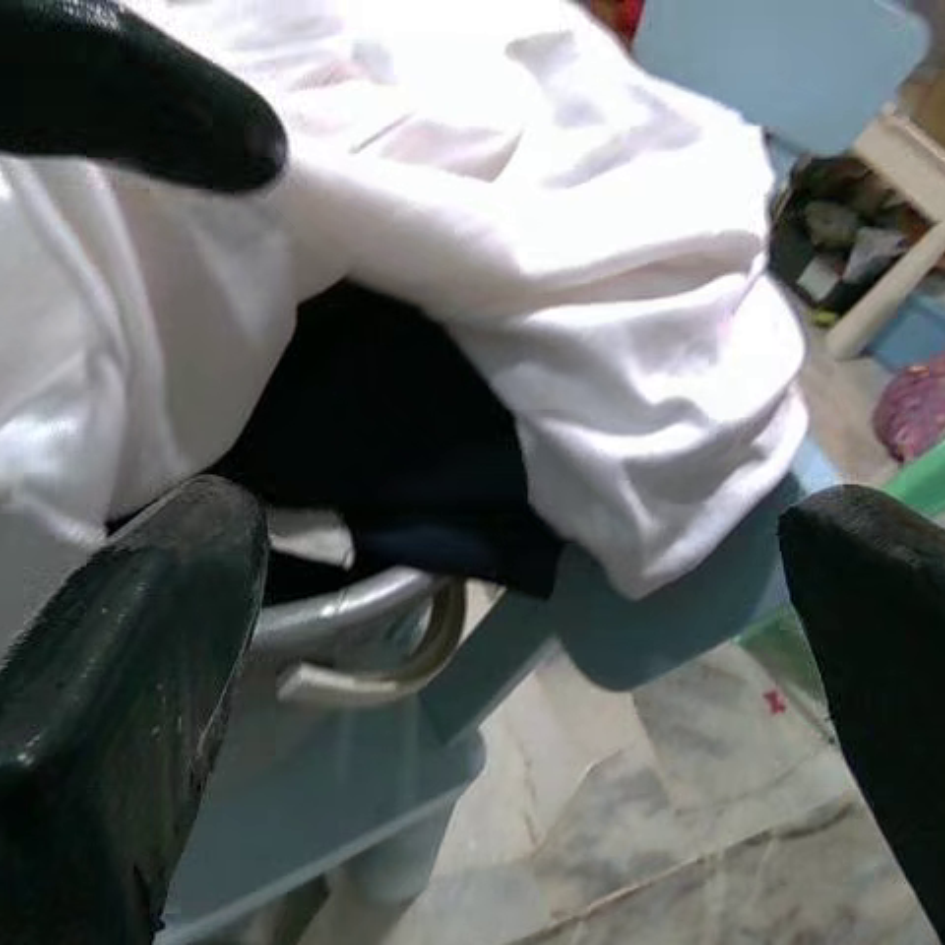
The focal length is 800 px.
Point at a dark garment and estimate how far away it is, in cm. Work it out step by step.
Pixel: (378, 428)
Edge pixels: (357, 548), (477, 373)
Apparent size = √((477 − 357)² + (548 − 373)²) = 212 px
True size ≈ 7.8 cm
Depth = focal length × true size / apparent size = 800 × 7.8 / 212 = 29.4 cm
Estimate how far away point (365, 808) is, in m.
0.556
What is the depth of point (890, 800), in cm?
8.0
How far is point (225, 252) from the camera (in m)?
0.226
